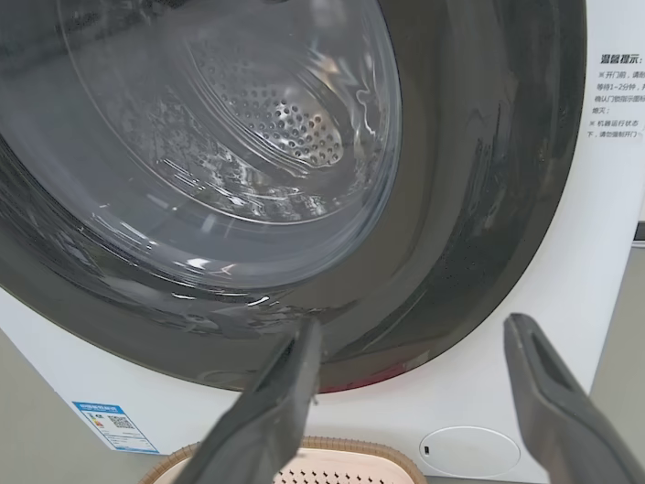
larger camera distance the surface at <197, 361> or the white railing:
no white railing visible
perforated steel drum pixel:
<277, 123>
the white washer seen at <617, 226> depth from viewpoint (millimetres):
292
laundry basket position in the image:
<350, 480>
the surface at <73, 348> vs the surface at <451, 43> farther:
surface at <73, 348>
